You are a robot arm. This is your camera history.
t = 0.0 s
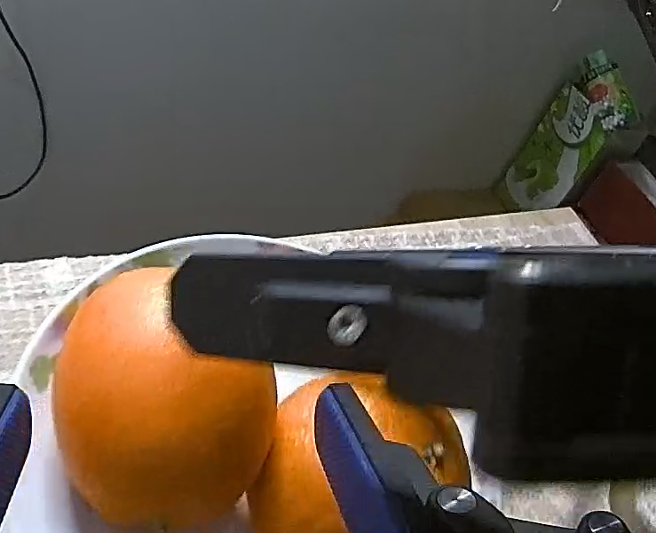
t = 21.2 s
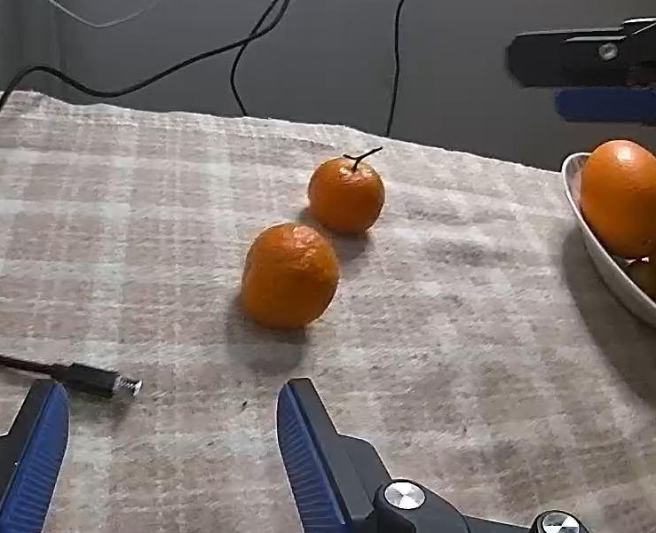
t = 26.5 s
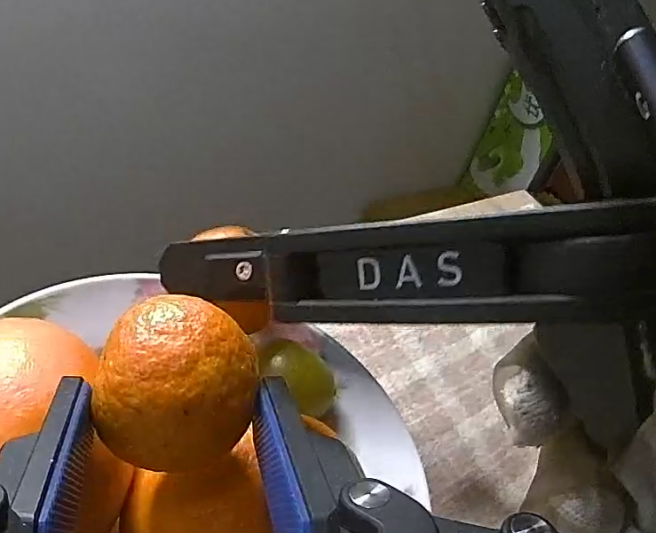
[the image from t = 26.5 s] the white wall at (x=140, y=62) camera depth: 44.4 cm.
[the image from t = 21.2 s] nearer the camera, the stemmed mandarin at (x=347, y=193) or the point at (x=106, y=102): The stemmed mandarin at (x=347, y=193).
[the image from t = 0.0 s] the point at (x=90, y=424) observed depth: 12.1 cm.
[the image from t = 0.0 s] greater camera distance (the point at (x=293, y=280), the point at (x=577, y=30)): The point at (x=577, y=30).
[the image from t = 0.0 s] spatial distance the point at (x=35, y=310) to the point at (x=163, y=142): 36.3 cm.
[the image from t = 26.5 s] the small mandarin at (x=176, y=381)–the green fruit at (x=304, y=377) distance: 8.8 cm.
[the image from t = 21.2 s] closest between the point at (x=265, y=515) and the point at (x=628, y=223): The point at (x=265, y=515).
